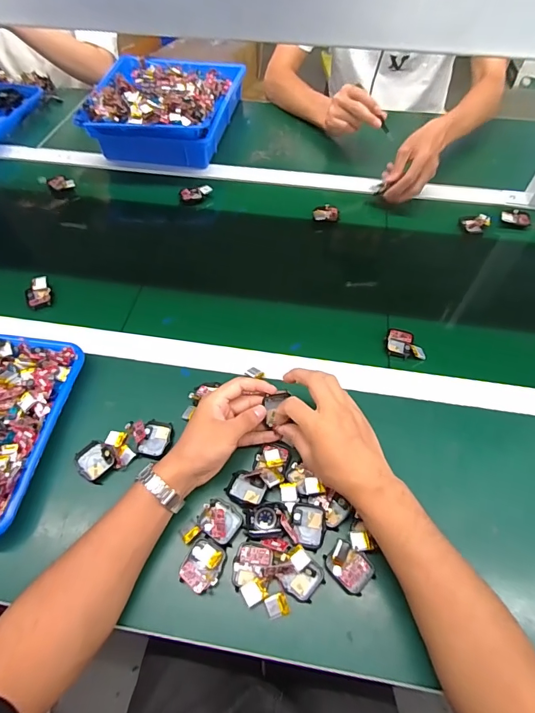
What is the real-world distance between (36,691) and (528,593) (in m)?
0.453

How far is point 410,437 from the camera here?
0.489 m

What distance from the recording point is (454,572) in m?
0.346

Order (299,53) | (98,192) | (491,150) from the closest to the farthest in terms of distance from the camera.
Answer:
(491,150) → (299,53) → (98,192)

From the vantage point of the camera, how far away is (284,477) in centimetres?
45.7

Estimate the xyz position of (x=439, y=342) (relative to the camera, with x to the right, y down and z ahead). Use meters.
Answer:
(0.500, -0.039, 1.172)

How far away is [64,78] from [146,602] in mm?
1196

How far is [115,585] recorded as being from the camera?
0.372 meters

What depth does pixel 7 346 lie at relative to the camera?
0.533 m

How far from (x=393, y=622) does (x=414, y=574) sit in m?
0.068

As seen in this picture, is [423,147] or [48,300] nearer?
[48,300]

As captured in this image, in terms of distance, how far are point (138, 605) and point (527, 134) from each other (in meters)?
0.947

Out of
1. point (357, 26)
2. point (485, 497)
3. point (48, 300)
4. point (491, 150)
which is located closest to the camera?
point (357, 26)

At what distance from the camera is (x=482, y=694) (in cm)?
31.0

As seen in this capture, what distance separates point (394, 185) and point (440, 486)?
513 millimetres

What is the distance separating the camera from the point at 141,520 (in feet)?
1.291

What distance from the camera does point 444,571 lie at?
1.136 ft

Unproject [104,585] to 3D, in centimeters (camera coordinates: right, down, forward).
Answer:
(-14.8, 20.8, 36.6)

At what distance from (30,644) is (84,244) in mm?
1136

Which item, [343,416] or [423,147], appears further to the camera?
[423,147]

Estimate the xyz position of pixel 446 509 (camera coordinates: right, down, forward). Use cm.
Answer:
(19.7, 16.8, 44.2)

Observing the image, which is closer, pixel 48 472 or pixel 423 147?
pixel 48 472

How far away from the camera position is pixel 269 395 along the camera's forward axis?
46.1cm
